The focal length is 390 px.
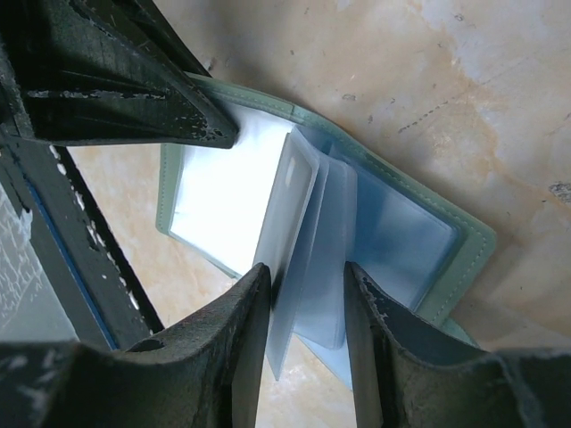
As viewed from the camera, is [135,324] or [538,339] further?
[135,324]

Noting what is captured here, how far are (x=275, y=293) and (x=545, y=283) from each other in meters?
0.096

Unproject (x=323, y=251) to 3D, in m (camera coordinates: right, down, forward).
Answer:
(0.015, 0.015, 0.150)

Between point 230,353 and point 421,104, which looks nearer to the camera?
point 230,353

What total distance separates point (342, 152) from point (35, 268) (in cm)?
37.6

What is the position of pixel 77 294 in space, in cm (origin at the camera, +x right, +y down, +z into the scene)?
(-18.5, 7.2, 35.7)

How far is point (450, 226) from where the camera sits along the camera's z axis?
0.135 metres

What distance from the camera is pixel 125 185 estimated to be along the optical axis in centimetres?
27.9

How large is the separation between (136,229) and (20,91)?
6.03 inches

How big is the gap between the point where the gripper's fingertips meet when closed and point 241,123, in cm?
7.3

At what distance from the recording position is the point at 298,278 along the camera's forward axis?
13.5cm

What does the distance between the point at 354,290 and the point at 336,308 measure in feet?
0.159

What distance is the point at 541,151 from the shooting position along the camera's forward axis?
0.120m

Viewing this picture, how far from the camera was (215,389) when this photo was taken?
0.215ft

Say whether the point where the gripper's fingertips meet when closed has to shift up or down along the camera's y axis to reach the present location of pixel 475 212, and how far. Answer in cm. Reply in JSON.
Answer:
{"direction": "up", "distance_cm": 2.2}

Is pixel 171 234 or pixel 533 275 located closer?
pixel 533 275

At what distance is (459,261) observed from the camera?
0.451 feet

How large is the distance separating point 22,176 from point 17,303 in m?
0.178

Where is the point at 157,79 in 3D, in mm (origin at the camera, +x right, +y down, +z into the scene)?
(-48, -50, 149)

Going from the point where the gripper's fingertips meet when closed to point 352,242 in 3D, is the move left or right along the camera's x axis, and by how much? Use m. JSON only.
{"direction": "right", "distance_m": 0.019}

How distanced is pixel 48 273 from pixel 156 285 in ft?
0.543

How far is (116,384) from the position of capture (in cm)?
4.0

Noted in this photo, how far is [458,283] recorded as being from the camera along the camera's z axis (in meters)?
0.140

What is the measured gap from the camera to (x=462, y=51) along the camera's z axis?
0.419ft

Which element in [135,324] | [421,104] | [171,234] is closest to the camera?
[421,104]

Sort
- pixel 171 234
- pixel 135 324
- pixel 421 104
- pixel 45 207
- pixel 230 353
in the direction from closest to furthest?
1. pixel 230 353
2. pixel 421 104
3. pixel 171 234
4. pixel 135 324
5. pixel 45 207

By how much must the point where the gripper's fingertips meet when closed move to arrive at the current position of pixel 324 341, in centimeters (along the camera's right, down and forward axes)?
(0.8, 3.3, 1.6)
